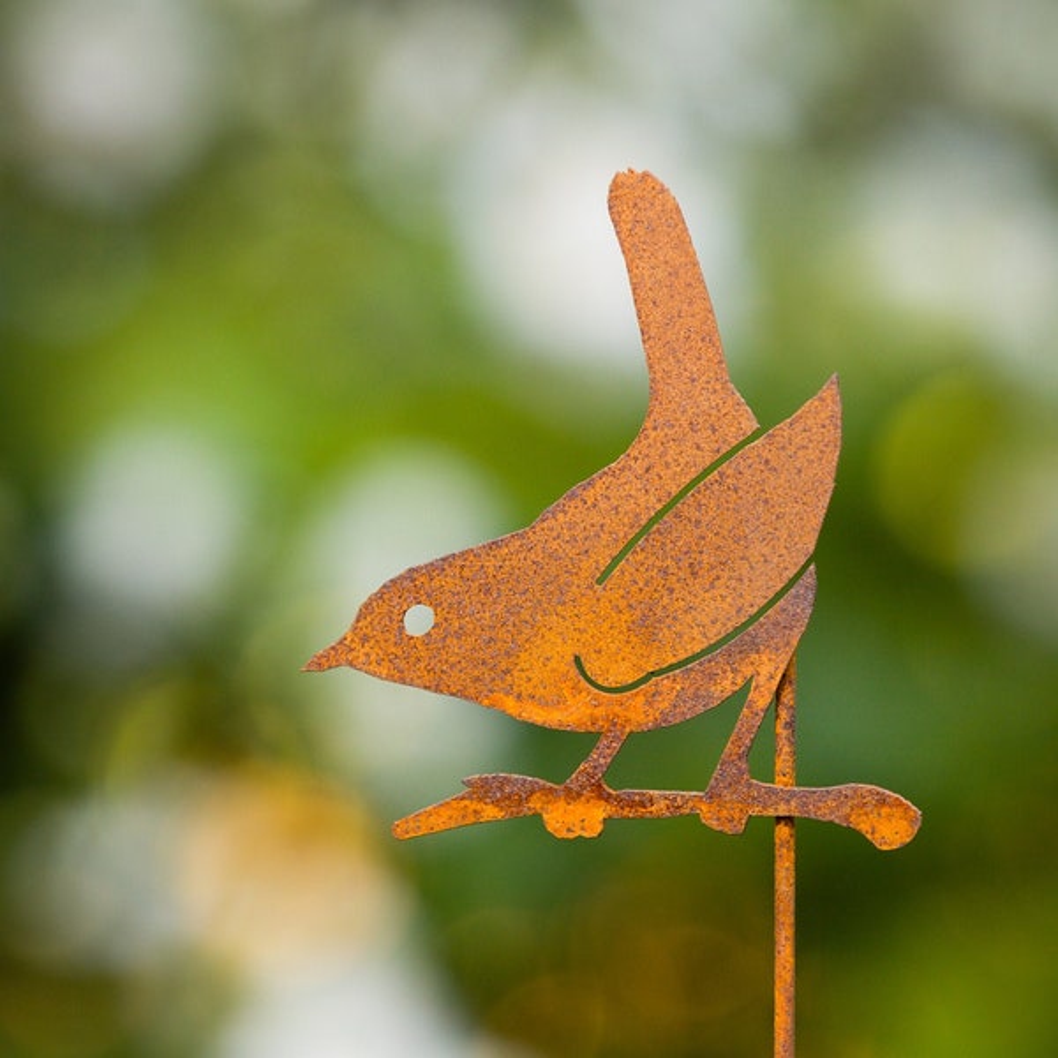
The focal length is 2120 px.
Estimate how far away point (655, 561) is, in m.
0.502
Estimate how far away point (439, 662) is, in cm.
50.5
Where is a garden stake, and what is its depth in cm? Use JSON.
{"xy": [644, 595], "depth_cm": 50.3}
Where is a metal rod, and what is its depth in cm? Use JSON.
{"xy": [785, 864], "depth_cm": 50.3}
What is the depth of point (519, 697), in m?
0.506
